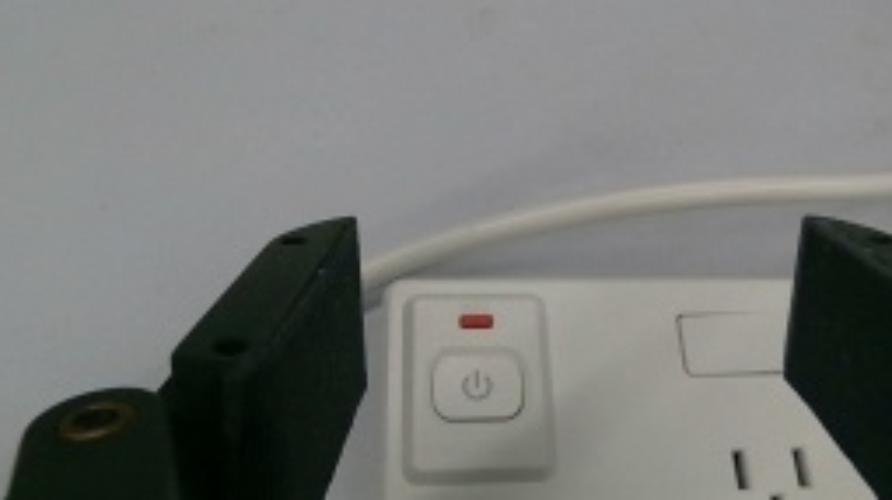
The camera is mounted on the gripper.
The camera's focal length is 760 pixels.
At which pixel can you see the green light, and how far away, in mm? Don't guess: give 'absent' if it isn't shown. absent
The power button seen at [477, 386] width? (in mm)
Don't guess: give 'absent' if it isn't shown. 18
